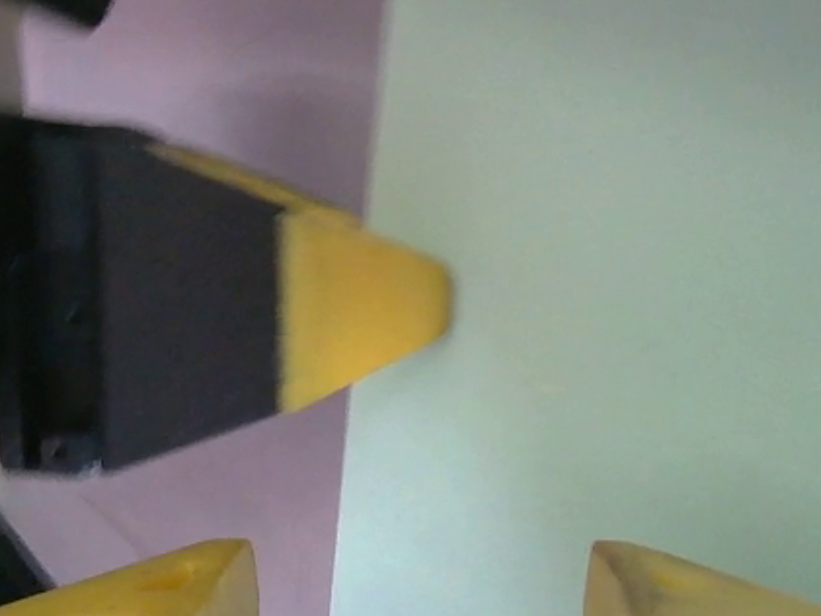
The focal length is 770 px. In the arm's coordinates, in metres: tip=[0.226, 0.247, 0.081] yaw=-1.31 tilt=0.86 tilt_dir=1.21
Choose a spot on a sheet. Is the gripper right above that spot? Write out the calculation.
Sheet: pixel (669, 225)
Where the gripper would land: (680, 478)
Gap right in the picture ≈ -0.001 m
Gap up in the picture ≈ 0.049 m
Picture right, in the arm's axes = (cos(yaw), sin(yaw)) = (cos(-1.31), sin(-1.31)) = (0.258, -0.966)
Picture up, in the arm's axes = (-sin(yaw), cos(yaw)) = (0.966, 0.258)
Move = gap right × picture right + gap up × picture up = -0.001 × (0.258, -0.966) + 0.049 × (0.966, 0.258) = (0.047, 0.014) m
New position = tip + move = (0.226, 0.247) + (0.047, 0.014) = (0.273, 0.261) m
Distance to move = √(0.047² + 0.014²) = 0.049 m
Lined up (within 0.02 m)? 0.049 ≥ 0.02, so no
